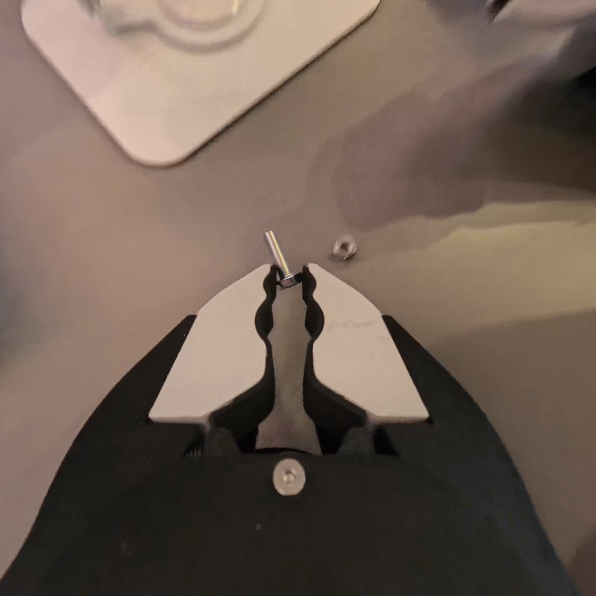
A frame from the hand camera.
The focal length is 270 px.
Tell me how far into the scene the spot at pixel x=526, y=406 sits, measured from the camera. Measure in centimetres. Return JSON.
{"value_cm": 18}
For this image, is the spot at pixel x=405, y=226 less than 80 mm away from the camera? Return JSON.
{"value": false}
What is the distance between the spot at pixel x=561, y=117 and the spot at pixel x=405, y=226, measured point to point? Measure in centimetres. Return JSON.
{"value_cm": 14}
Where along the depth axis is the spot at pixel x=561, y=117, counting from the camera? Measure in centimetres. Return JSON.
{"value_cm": 19}
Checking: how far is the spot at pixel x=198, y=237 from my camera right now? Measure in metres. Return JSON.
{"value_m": 0.18}
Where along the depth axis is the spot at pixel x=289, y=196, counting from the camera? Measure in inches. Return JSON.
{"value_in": 7}
